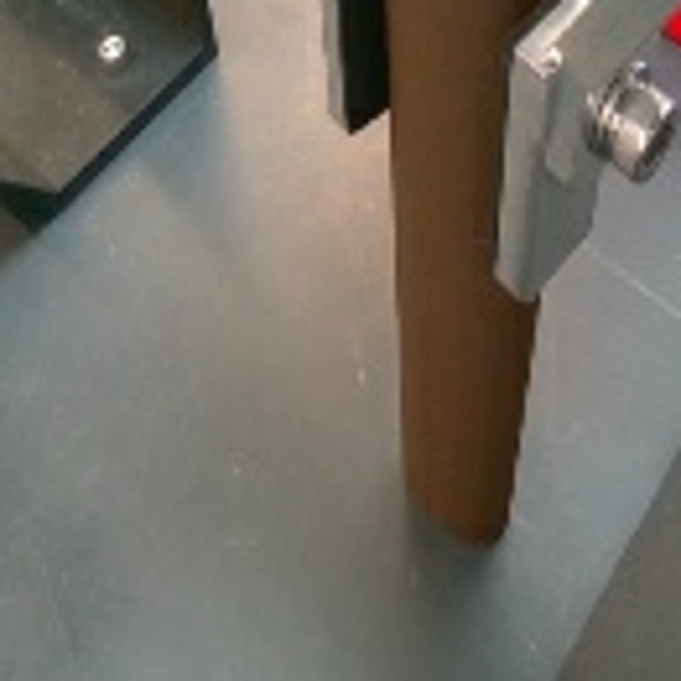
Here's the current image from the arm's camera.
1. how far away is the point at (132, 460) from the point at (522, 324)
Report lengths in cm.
13.3 centimetres
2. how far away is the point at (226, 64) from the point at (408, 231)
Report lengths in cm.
18.5 centimetres
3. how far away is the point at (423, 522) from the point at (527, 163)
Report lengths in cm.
12.8 centimetres
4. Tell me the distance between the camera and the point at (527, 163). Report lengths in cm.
12.0 centimetres
